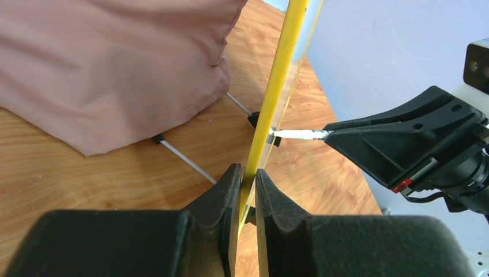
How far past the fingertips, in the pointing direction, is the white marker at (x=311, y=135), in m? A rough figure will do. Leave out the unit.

0.08

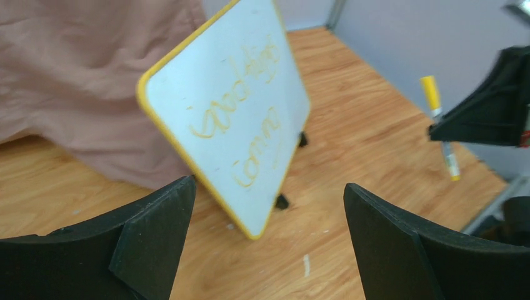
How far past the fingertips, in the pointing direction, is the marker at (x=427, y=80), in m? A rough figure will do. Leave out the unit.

0.19

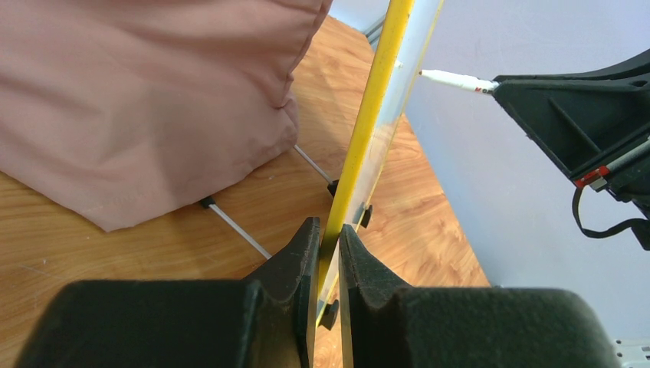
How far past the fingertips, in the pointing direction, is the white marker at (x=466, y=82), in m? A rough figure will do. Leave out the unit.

0.12

